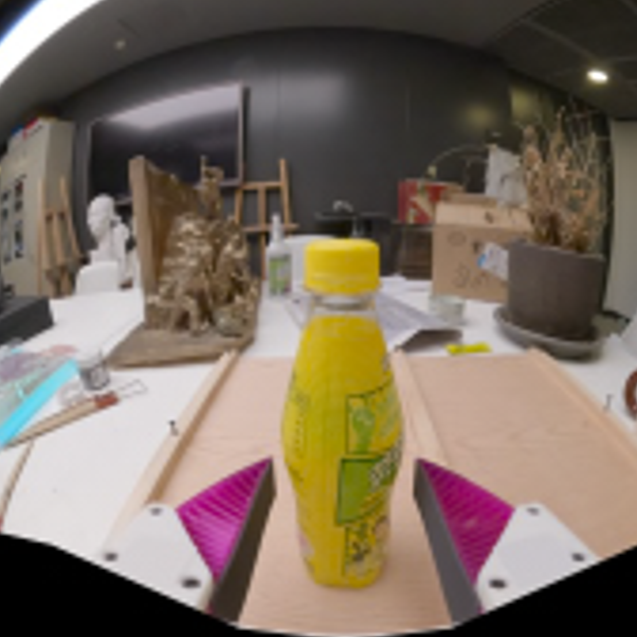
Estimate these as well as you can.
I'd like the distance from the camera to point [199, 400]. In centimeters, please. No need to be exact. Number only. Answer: 41
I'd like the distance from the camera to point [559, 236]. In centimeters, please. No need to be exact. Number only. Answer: 52
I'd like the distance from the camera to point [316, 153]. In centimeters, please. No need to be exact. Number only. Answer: 234
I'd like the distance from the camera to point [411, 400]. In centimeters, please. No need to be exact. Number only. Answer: 39
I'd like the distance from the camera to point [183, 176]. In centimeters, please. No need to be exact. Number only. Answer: 230
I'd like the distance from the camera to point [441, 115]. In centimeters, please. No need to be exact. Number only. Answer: 223
